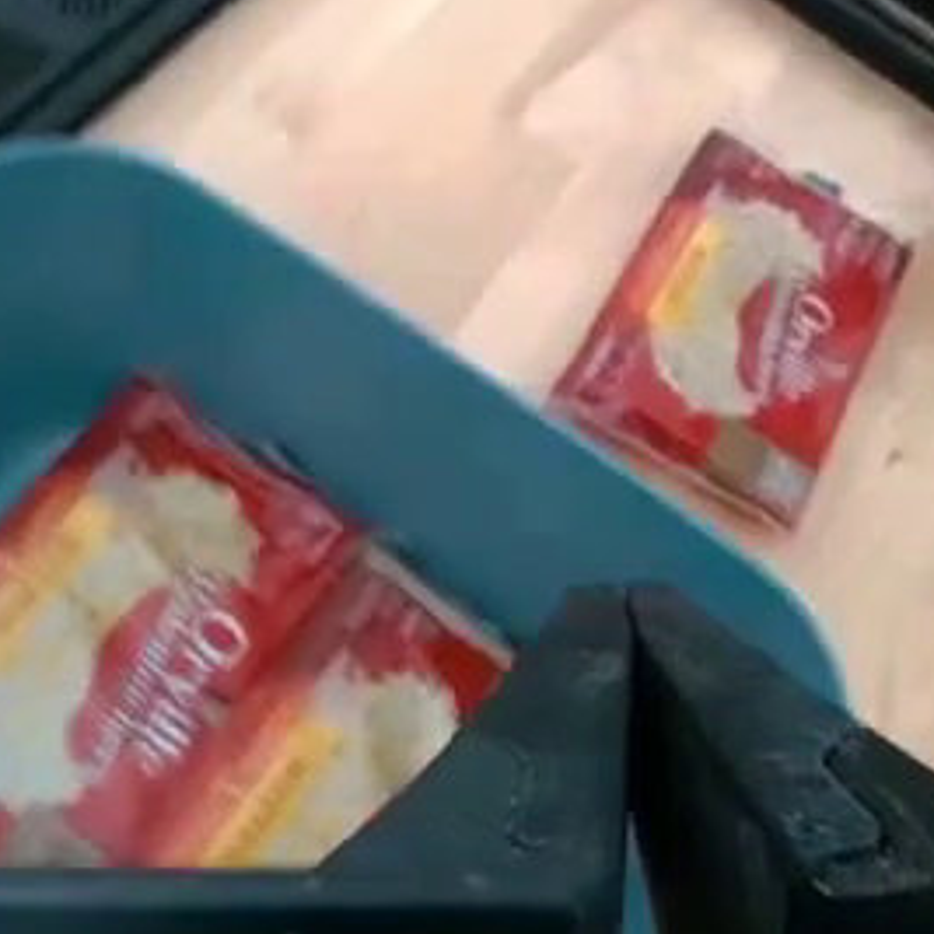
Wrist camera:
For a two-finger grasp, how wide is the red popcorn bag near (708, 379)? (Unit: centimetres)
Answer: roughly 10.3 centimeters
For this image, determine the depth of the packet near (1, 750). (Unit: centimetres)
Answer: roughly 31.8 centimeters
